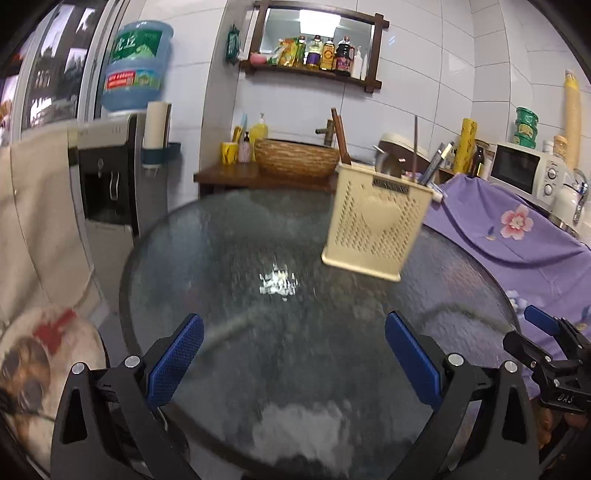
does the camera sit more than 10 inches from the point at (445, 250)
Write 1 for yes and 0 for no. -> 1
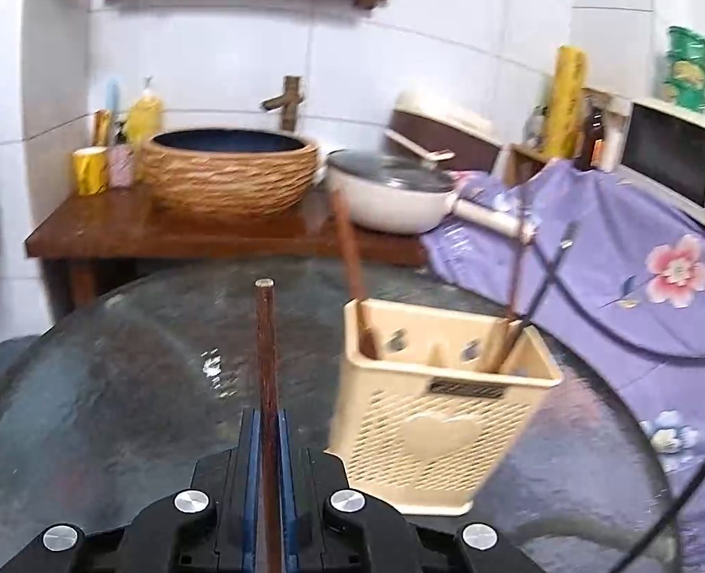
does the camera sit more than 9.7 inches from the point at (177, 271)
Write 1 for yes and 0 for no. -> 1
